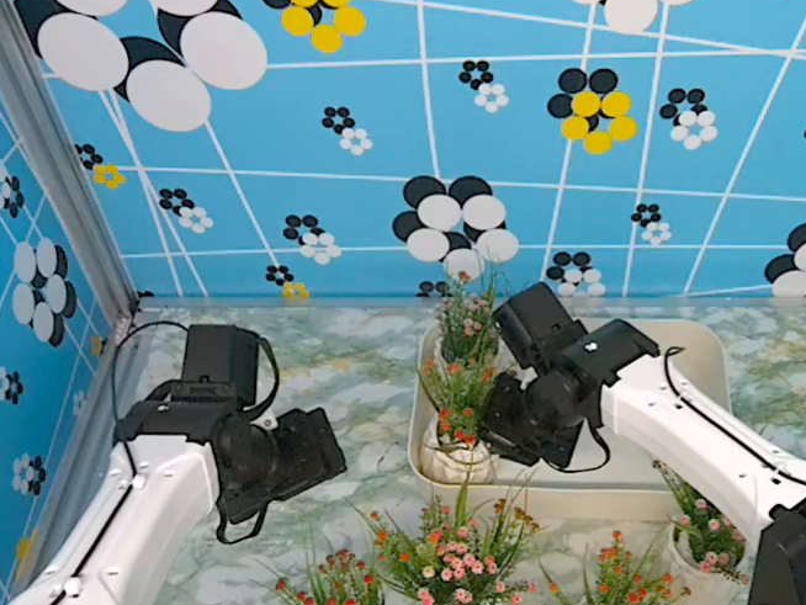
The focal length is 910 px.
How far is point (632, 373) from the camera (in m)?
0.724
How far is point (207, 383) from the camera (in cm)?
70.2
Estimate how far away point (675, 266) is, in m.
1.235
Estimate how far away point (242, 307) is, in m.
1.241
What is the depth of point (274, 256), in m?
1.215
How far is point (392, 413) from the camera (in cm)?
112.7
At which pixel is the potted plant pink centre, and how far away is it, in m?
(456, 564), 0.808 m
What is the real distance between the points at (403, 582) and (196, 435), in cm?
29.7
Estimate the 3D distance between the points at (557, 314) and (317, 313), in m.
0.507
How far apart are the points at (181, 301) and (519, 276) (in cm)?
47.5
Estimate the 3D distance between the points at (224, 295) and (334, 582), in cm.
58.9
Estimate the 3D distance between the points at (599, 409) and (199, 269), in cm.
72.0
